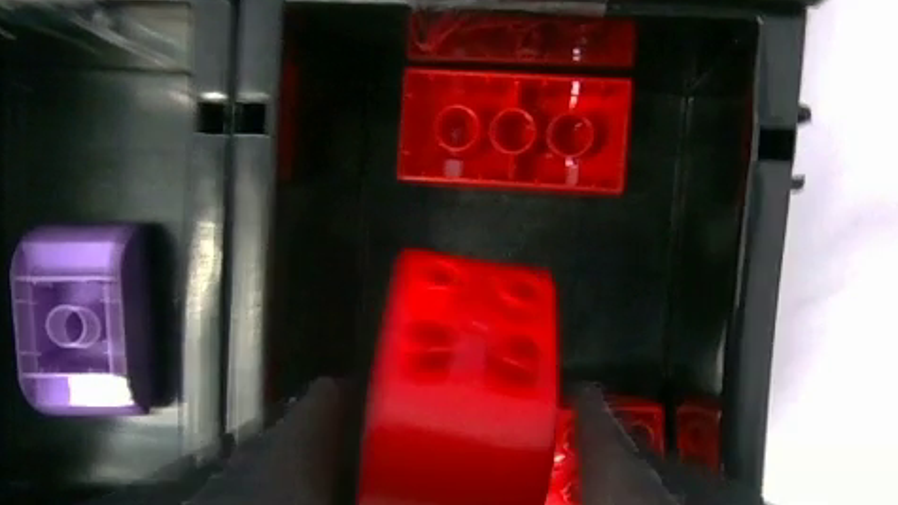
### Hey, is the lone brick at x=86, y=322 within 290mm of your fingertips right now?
Yes.

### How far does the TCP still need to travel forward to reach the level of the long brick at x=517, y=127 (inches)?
3.4

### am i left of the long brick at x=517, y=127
Yes.

